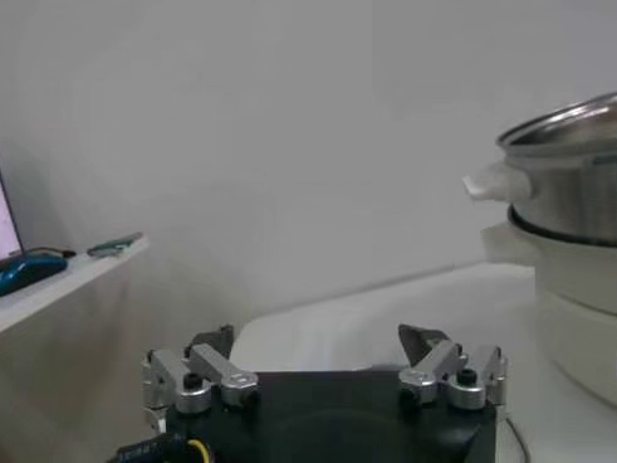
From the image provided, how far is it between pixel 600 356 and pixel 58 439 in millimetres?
1080

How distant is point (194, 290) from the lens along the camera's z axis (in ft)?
2.568

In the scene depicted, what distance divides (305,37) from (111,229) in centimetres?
49.6

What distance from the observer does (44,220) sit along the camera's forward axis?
791 mm

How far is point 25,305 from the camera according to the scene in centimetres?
41.1

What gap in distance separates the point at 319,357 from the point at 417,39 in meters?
0.479

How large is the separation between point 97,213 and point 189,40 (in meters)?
0.360

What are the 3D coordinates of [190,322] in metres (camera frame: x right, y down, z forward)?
(-0.233, 0.179, 0.802)

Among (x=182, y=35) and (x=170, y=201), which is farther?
(x=170, y=201)

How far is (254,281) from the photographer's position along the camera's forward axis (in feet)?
2.489

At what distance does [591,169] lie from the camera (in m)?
0.279

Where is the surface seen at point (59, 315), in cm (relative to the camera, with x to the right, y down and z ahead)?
(-52.4, 17.6, 84.4)

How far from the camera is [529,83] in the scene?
60.8 cm

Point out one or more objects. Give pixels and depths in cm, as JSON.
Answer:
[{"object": "steamer", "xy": [611, 214], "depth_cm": 28.1}]

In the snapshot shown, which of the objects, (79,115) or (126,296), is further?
(126,296)

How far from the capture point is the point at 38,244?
807 millimetres

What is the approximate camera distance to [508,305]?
53.7 centimetres

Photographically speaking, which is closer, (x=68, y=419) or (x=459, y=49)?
(x=459, y=49)
